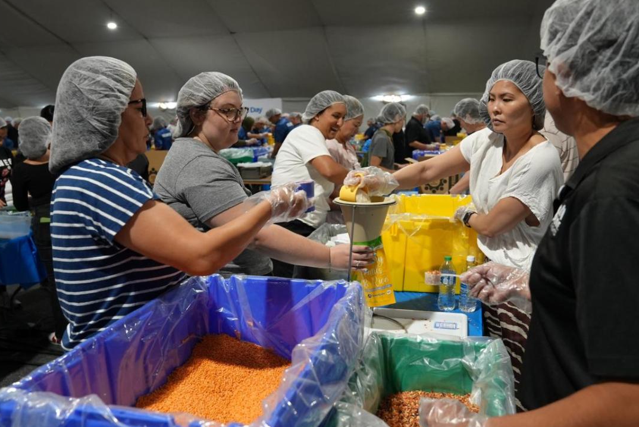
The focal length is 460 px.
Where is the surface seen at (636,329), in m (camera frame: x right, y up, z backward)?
(0.47, -0.17, -0.67)

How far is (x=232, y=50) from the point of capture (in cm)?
1393

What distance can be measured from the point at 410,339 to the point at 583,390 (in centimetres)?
63

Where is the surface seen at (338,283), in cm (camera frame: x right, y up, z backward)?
(6, -21, -139)

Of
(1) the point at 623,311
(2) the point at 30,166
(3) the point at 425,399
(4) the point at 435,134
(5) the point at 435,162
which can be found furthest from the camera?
(4) the point at 435,134

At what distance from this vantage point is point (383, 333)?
4.48 ft

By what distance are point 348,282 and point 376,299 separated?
37cm

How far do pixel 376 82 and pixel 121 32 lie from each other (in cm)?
779

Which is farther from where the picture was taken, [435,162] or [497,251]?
[435,162]

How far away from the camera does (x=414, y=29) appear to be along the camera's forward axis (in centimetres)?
1200

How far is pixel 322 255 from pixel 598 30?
3.81 feet

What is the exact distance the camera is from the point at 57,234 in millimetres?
1239

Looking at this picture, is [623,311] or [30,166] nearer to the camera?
[623,311]

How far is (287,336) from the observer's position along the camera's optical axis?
1.44 m

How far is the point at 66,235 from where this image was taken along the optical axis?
122 cm

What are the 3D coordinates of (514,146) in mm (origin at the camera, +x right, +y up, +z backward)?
(878, 300, -2049)

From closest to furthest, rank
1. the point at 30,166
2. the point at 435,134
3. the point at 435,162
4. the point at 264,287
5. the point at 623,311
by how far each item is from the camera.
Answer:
the point at 623,311, the point at 264,287, the point at 435,162, the point at 30,166, the point at 435,134

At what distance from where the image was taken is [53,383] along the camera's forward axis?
0.97 metres

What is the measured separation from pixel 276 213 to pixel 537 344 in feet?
2.56

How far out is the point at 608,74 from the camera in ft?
2.68

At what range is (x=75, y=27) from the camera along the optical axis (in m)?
13.4

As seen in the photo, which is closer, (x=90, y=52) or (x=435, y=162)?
(x=435, y=162)

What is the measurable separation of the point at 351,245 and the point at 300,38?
41.4 ft
